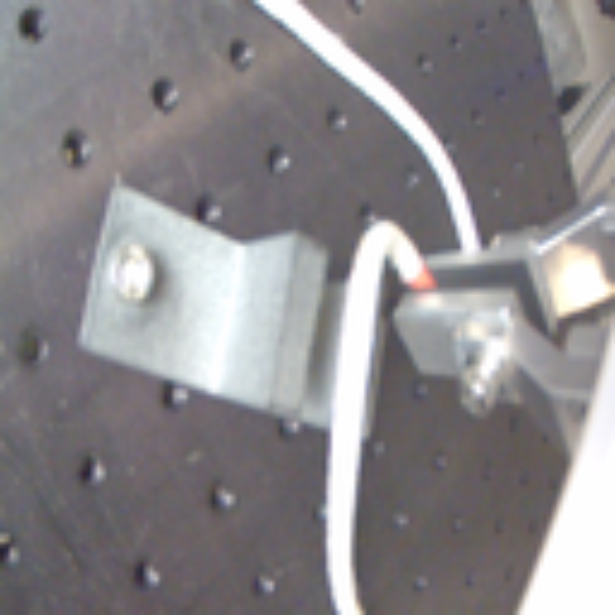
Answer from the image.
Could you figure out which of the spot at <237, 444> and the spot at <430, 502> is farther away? The spot at <430, 502>.
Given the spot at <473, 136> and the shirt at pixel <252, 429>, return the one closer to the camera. This photo doesn't show any shirt.
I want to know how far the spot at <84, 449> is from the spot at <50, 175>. ~4.5 cm.
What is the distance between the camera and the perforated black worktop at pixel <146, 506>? ~11.0 cm.
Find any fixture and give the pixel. <204, 300>
